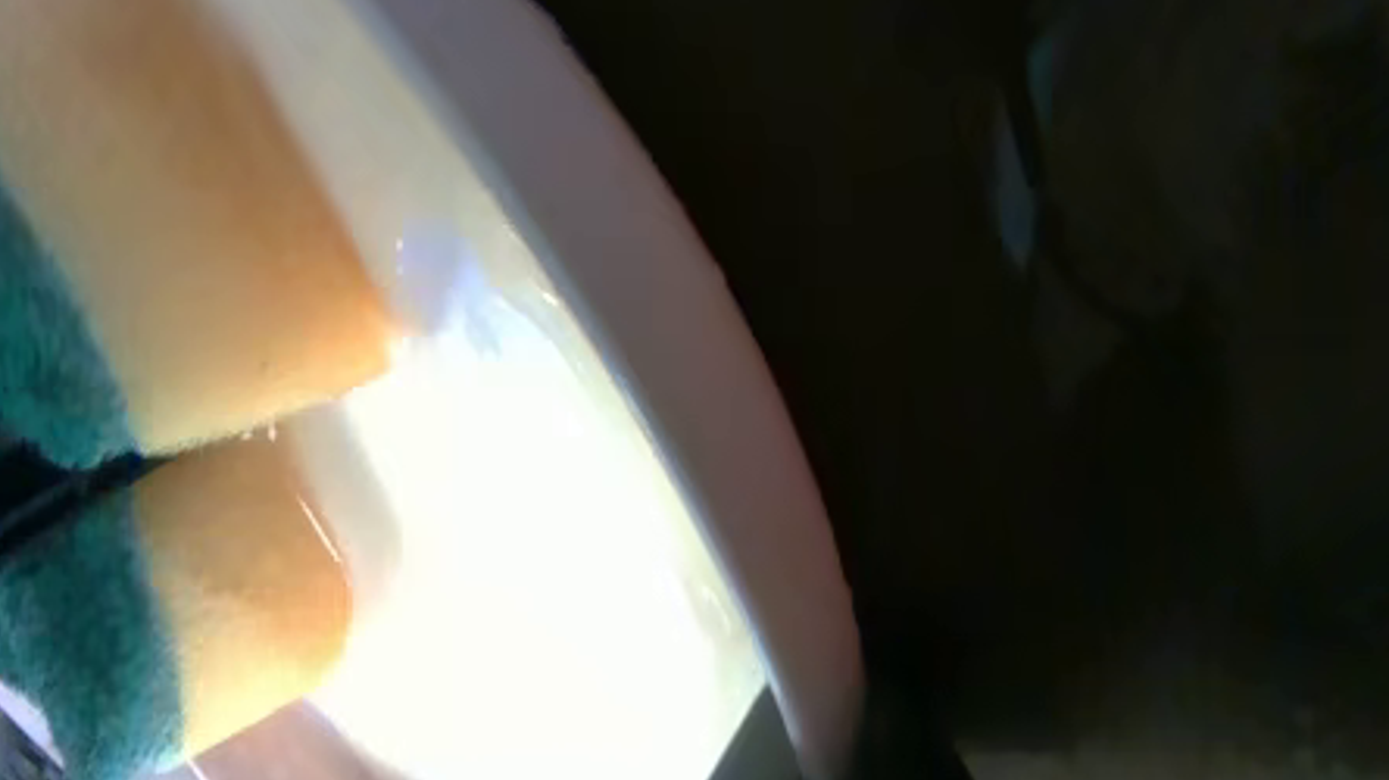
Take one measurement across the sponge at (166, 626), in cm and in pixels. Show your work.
Real size ≈ 3.8 cm
Opposite edges: (99, 503), (226, 736)
Size in pixels = √((226 − 99)² + (736 − 503)²) = 265 px
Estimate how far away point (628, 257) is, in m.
0.079
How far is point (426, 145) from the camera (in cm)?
10.1
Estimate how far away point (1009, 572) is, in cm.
8.5
